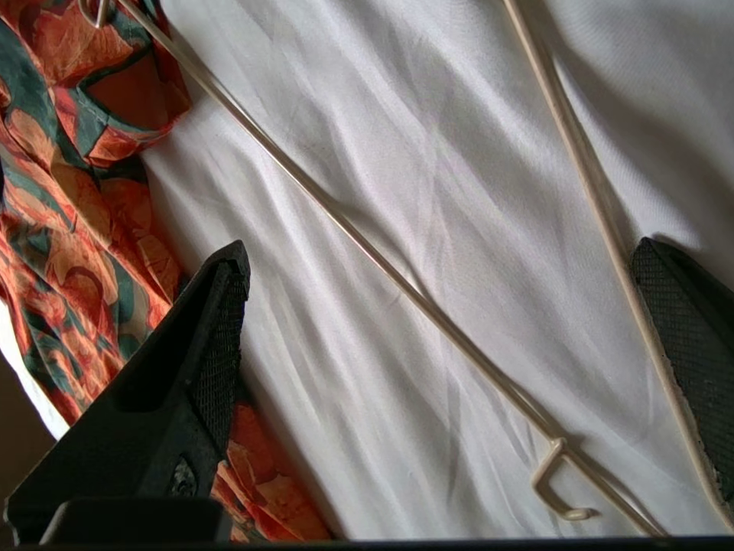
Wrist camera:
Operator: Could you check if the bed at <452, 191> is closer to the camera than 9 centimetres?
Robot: No.
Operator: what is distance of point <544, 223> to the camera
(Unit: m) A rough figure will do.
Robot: 0.14 metres.
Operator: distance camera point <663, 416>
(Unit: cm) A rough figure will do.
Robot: 14 centimetres.
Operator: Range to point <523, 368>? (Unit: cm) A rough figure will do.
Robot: 17 centimetres.
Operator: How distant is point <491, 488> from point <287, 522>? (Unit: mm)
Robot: 173 millimetres.
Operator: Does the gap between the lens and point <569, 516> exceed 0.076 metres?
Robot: Yes.
